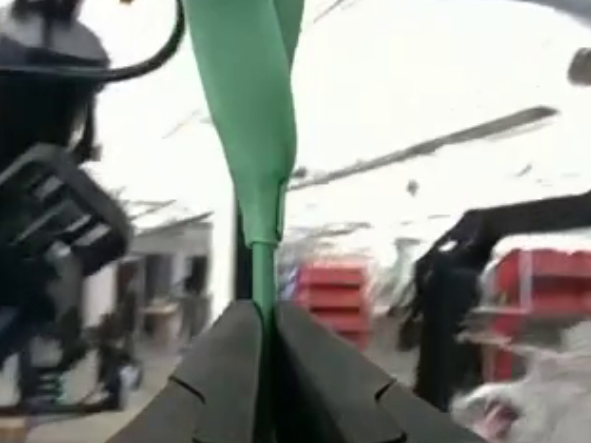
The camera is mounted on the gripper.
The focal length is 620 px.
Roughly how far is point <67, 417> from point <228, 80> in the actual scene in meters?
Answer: 1.74 meters
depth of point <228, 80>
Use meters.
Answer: 0.11 meters
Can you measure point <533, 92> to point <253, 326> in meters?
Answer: 4.29 meters
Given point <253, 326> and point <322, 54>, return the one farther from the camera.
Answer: point <322, 54>
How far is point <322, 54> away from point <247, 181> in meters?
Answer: 3.67 meters
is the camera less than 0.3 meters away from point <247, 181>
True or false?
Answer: true
